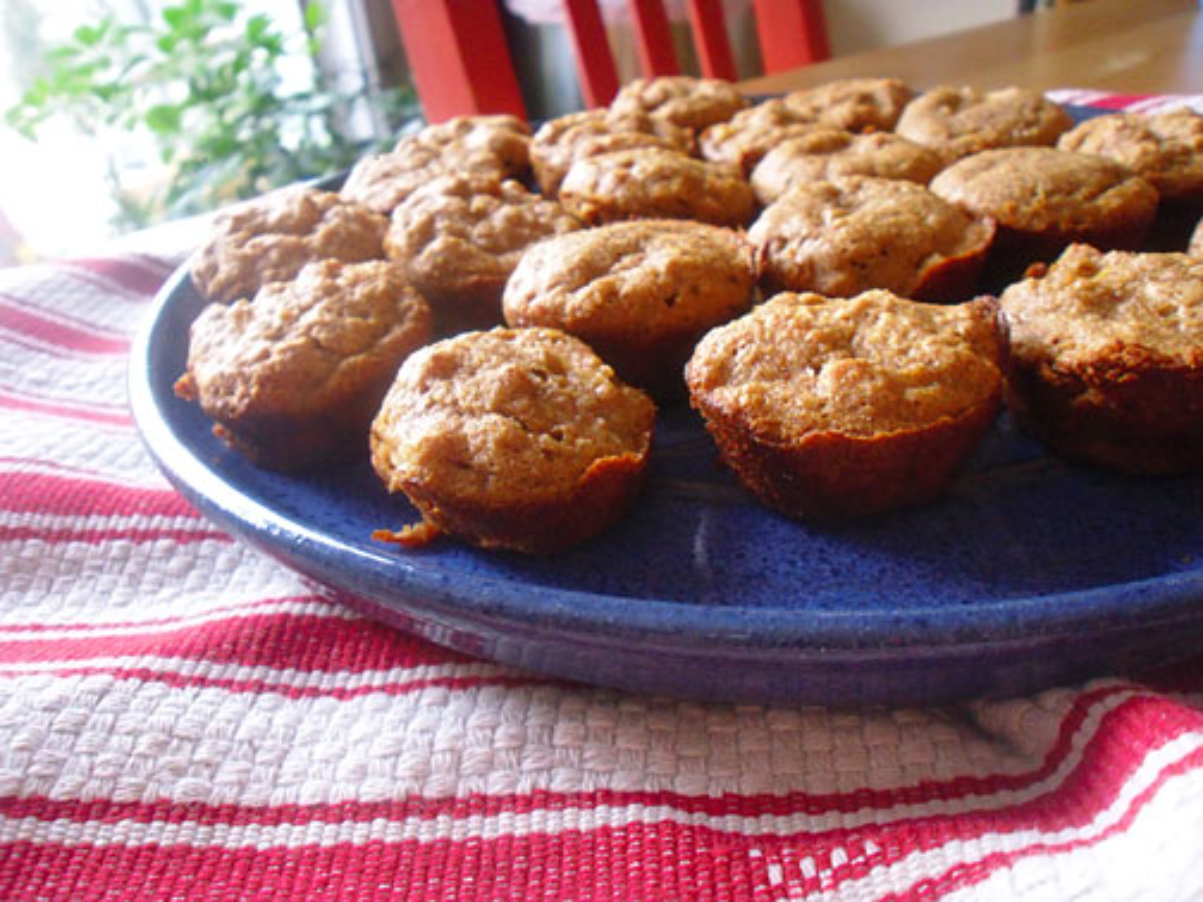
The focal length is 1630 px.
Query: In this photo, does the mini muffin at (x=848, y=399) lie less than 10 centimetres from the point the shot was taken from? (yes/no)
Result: no
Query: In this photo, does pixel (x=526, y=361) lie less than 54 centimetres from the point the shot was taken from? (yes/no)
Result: yes
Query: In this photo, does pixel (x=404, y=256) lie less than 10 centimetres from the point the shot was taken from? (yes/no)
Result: no
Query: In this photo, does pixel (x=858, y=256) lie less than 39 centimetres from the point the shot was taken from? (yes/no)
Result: yes
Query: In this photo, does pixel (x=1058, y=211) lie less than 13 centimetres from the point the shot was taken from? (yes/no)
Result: no
